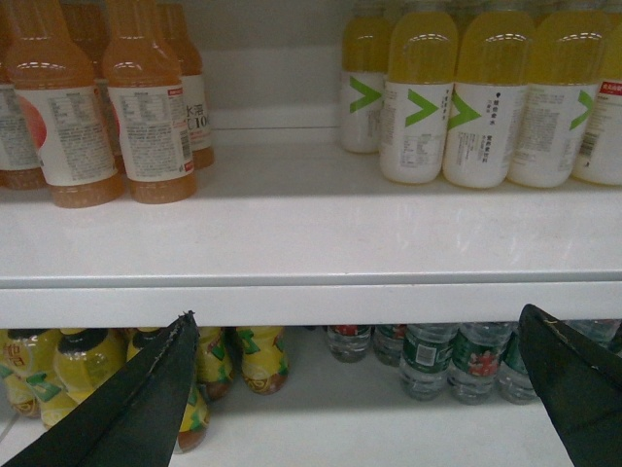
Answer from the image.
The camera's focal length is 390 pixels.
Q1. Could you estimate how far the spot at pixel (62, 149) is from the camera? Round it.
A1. about 34cm

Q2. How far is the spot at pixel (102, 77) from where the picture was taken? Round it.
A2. about 35cm

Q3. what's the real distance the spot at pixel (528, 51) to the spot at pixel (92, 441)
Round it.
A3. about 41cm

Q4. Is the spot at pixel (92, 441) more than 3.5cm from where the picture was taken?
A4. yep

